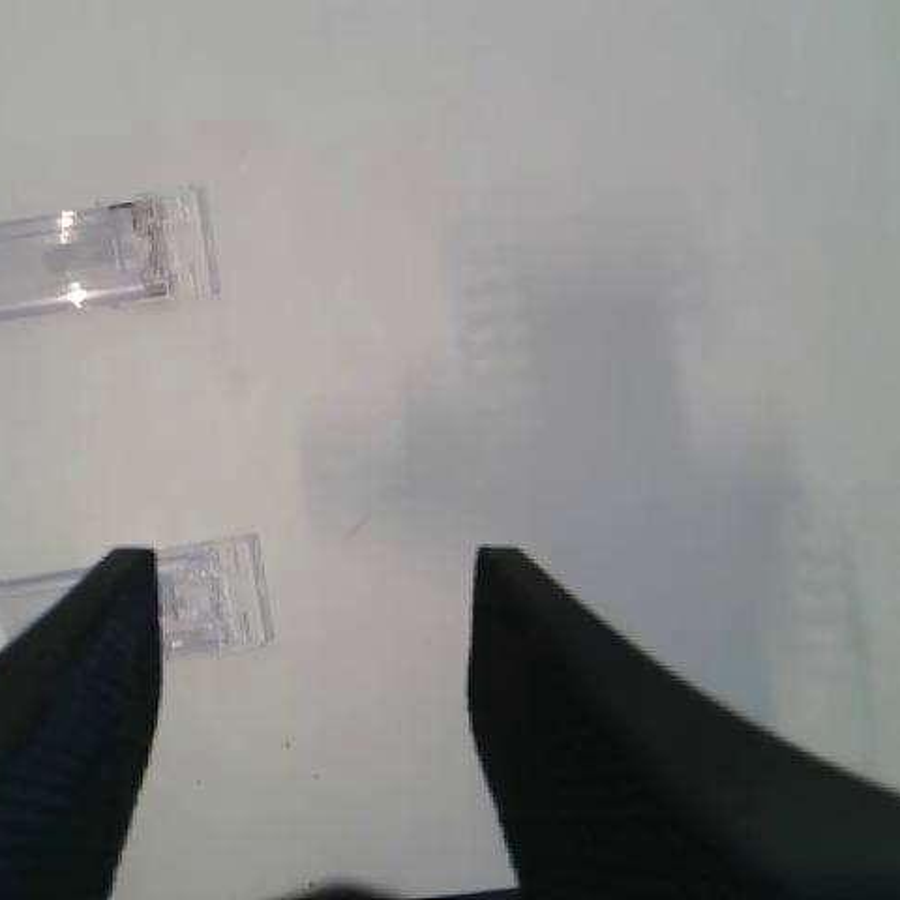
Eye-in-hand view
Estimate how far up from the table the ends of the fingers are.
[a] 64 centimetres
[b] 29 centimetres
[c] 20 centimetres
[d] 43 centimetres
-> [c]
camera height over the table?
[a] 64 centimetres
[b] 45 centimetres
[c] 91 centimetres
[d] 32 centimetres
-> [d]
